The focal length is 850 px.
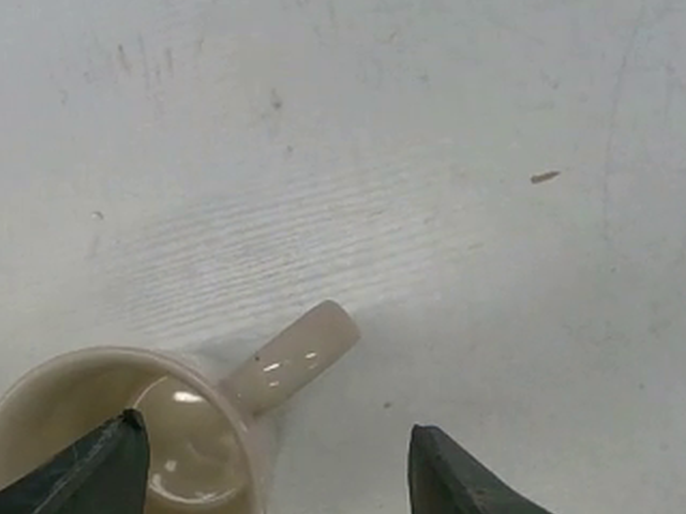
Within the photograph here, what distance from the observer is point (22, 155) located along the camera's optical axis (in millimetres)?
389

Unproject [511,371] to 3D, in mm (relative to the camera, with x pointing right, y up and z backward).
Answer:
(75, -52, -380)

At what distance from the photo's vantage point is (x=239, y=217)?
0.386m

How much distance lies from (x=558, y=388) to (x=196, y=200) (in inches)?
7.26

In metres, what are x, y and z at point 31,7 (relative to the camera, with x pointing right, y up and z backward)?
(-0.144, 0.115, -0.394)

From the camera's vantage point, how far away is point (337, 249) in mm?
384

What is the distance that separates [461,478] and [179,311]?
0.289 m

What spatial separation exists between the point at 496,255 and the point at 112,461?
28.1 centimetres

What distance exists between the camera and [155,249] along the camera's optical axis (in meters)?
0.386

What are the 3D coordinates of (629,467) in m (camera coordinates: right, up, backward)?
(0.128, -0.095, -0.376)

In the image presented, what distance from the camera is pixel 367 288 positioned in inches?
15.07

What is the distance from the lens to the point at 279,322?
38.3cm

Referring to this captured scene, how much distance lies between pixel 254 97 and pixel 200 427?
5.98 inches

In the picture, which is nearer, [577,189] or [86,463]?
[86,463]

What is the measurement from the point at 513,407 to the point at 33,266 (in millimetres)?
229

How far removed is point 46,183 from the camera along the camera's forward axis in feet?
1.274

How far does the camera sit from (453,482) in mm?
108

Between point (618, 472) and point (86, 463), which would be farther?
point (618, 472)

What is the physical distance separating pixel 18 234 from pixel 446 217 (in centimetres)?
19.7

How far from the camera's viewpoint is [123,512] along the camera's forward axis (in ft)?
0.434
